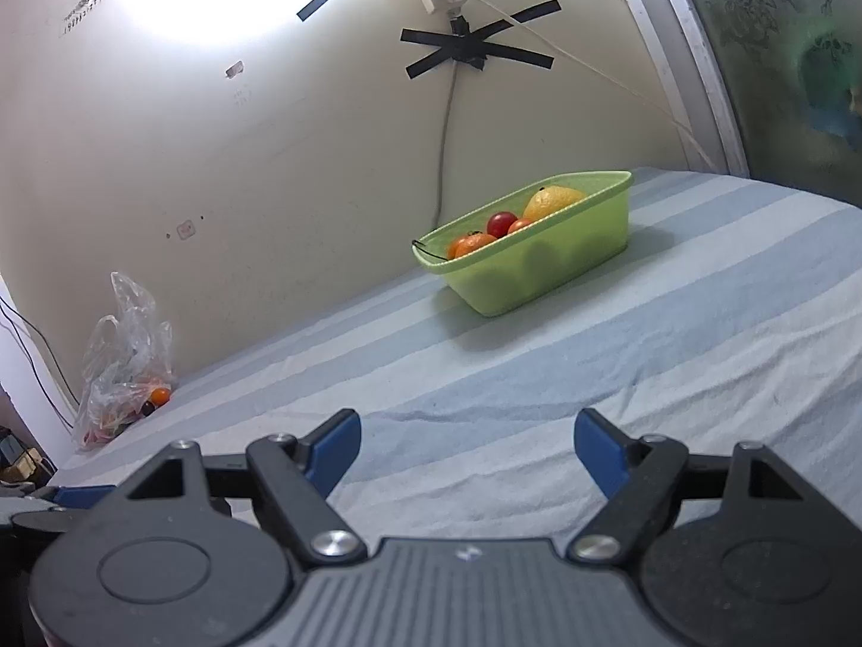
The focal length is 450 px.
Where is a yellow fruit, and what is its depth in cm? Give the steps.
Pixel: (547, 202)
Edges: (523, 212), (573, 188)
Size in the image = √((573 − 523)² + (212 − 188)²) = 55 px
True size ≈ 4.2 cm
Distance = focal length × true size ÷ size in the image = 450 × 4.2 ÷ 55 = 34.4 cm
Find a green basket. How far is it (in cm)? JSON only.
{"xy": [527, 263], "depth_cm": 29.7}
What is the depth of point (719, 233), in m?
0.273
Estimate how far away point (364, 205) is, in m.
0.586
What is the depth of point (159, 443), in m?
0.405
